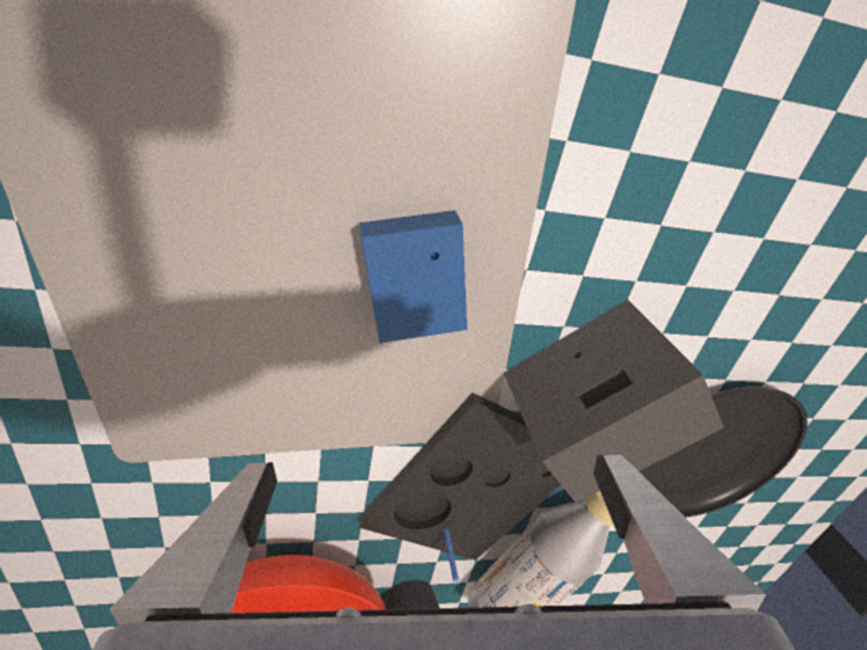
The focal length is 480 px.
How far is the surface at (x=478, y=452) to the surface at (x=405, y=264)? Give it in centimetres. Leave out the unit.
17.0
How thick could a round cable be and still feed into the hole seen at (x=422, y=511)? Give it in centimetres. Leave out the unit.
4.6
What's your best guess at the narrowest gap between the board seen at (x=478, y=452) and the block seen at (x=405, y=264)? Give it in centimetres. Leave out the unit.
6.7
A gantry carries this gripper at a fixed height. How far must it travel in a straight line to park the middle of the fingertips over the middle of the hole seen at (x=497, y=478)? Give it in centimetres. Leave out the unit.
20.4
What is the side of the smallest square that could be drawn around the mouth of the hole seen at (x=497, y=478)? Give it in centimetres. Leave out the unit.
2.1
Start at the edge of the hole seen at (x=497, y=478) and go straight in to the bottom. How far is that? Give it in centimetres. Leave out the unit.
0.4
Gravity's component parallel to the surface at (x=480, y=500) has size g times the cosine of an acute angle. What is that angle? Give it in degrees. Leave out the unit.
90
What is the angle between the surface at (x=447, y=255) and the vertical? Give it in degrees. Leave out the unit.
90
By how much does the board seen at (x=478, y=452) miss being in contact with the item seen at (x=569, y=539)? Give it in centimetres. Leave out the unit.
0.9
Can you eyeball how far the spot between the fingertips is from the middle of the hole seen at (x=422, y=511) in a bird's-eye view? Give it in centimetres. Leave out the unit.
22.0
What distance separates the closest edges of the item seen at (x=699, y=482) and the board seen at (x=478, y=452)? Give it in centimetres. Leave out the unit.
3.6
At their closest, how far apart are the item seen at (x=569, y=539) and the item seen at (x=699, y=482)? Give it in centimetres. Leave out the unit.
1.4
